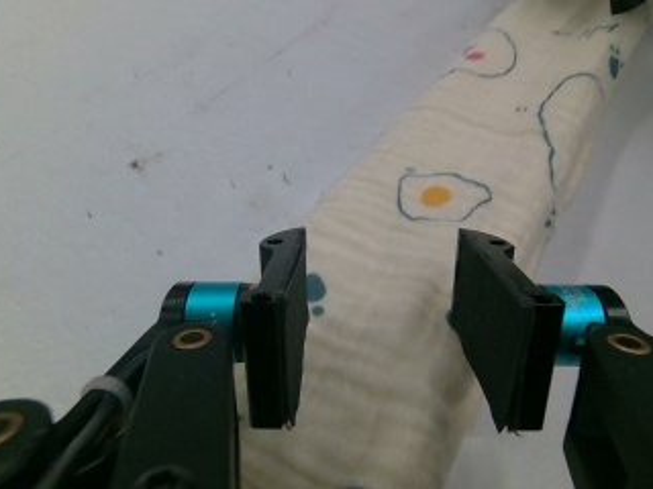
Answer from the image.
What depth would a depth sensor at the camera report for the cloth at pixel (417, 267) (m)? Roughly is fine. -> 0.12 metres.
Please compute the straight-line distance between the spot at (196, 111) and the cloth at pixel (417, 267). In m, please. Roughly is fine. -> 0.13 metres.
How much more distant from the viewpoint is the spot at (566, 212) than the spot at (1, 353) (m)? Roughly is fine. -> 0.04 metres.
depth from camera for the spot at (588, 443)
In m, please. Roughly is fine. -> 0.07 metres.
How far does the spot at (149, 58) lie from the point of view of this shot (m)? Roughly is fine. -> 0.22 metres.
